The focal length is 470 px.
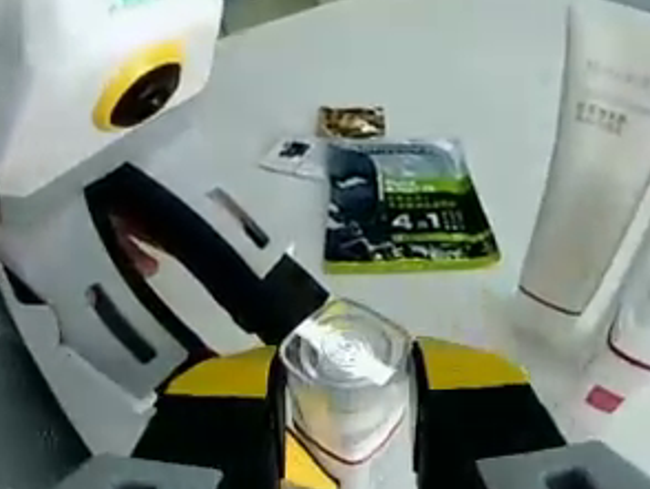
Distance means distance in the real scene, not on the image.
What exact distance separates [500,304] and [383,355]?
0.595 ft

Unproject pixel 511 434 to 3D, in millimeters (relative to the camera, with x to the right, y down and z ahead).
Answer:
(32, 35, 73)

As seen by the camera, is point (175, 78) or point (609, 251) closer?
point (175, 78)

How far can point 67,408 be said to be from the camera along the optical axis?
0.22 m

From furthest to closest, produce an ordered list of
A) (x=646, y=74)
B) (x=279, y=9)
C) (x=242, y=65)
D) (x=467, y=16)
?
(x=279, y=9) > (x=467, y=16) > (x=242, y=65) > (x=646, y=74)

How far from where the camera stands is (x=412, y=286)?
0.947 feet

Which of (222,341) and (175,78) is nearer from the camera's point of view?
(175,78)

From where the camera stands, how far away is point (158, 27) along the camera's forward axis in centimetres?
8.9

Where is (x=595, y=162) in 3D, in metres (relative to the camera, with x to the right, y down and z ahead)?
(0.114, -0.030, 0.171)

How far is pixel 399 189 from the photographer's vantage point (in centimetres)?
35.5

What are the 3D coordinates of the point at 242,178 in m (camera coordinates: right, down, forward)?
(-0.069, -0.053, 0.378)

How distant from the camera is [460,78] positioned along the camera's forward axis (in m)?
0.51

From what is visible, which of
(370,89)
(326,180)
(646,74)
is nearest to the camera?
(646,74)

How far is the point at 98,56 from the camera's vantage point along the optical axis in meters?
0.08

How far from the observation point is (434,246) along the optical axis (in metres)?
0.31

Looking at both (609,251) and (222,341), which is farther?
(222,341)

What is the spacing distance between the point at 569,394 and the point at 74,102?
10.05 inches

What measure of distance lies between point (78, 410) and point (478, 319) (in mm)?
235

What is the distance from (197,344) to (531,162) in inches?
13.41

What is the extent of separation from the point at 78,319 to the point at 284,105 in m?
0.39

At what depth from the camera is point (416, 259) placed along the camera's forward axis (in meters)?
0.30

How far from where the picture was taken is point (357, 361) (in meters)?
0.12

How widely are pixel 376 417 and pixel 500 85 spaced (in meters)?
0.48
